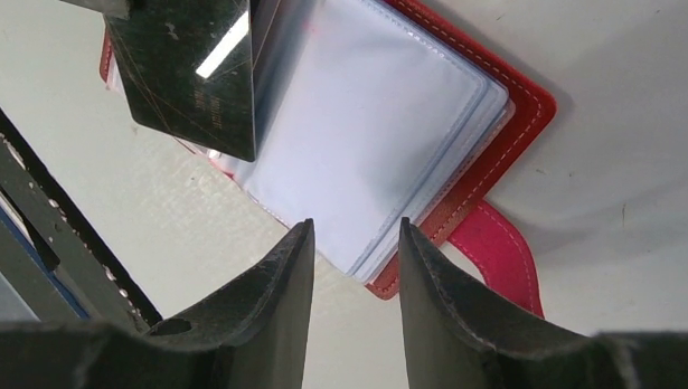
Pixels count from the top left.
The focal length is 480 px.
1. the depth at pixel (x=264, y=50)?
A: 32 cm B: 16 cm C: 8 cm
B
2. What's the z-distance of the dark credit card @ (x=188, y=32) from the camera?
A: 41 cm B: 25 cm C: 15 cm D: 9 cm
C
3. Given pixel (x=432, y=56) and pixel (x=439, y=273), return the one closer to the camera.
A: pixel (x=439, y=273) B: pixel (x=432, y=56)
A
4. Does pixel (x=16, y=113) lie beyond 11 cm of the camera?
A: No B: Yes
B
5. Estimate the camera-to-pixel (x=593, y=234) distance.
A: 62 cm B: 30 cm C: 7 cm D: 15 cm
D
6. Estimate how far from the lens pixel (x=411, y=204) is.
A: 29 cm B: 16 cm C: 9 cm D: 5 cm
B
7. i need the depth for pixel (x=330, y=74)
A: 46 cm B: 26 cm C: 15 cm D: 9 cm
C
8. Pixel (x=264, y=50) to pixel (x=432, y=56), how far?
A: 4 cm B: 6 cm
B
